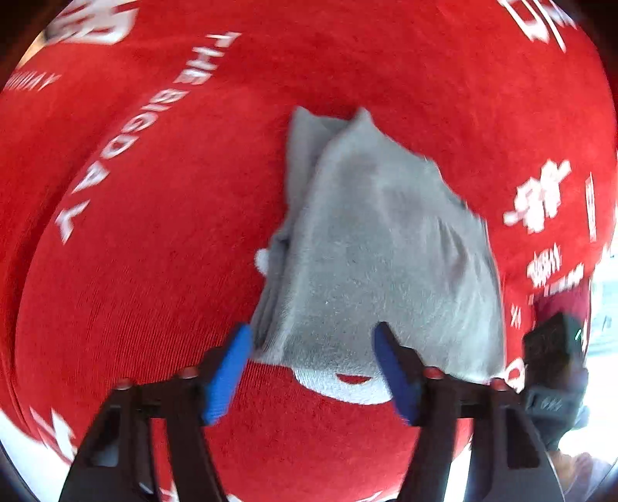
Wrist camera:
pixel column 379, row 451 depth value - 6.2 inches
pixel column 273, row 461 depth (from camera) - 4.8 inches
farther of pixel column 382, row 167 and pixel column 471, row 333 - pixel column 471, row 333
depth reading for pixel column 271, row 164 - 7.1 inches
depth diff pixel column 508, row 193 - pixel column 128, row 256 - 6.5 inches
